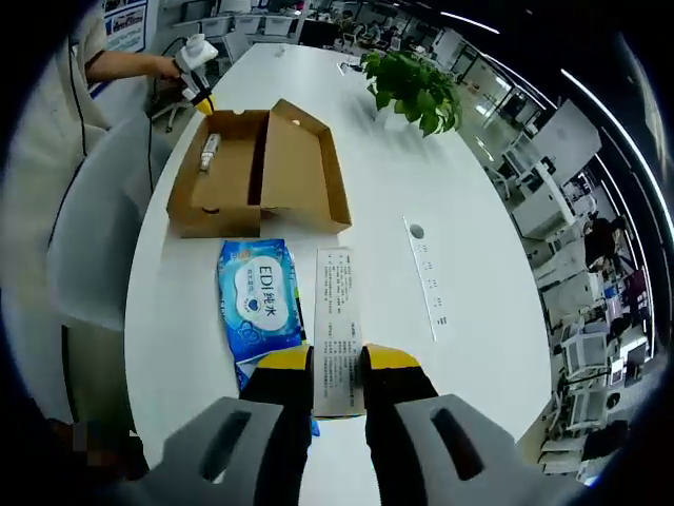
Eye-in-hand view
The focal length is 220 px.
Q: Distance of the point at (464, 370) from the lens?
A: 0.365 m
Q: Guess how far the leaflet at (337, 327) is from the lens.
A: 0.119 m
Q: how far apart the leaflet at (337, 327) and the point at (323, 310)
A: 0.013 m
Q: Am I right that the point at (323, 310) is closer to the camera than the point at (166, 365), or not? Write 1 for yes and 0 for no.
A: 1
Q: What's the depth of the point at (486, 375) in this frame?
A: 0.369 m
Q: What's the camera depth reading for the point at (351, 163)?
A: 0.536 m
